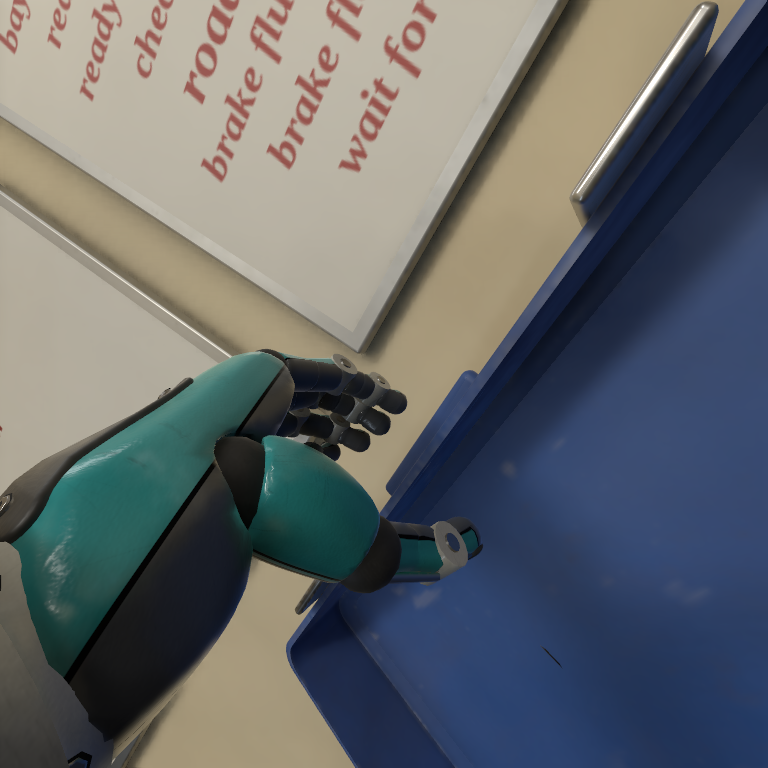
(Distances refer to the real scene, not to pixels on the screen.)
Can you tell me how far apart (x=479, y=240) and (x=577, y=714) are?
27.5 centimetres

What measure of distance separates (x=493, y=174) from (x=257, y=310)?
0.21m

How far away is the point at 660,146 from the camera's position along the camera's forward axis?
0.275 ft

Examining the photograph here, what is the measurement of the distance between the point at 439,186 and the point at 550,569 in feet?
0.76

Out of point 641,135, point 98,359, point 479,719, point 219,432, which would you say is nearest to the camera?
point 219,432

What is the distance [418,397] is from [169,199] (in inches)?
10.23

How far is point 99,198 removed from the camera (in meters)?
0.32

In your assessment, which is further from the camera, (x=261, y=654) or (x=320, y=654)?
(x=261, y=654)

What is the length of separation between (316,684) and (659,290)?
0.946 feet

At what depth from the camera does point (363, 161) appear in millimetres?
232

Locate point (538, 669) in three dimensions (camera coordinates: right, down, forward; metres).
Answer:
(0.081, 0.150, 0.178)

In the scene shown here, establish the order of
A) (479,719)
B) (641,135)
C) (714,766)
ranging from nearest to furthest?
(641,135) → (714,766) → (479,719)

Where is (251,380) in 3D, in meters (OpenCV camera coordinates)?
(-0.028, -0.001, 0.071)

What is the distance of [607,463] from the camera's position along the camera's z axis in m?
0.14

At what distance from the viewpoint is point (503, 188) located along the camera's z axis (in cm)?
22.5

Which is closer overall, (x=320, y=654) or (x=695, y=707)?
(x=695, y=707)

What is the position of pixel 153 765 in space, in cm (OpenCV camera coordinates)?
(-27.7, 45.8, 40.5)

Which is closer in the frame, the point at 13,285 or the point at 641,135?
the point at 641,135

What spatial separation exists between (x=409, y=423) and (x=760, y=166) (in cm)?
21.1

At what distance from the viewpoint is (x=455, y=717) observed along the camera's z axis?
215mm

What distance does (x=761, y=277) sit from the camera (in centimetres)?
11.1

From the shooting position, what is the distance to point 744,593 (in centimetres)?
12.6

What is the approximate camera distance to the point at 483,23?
0.665 ft
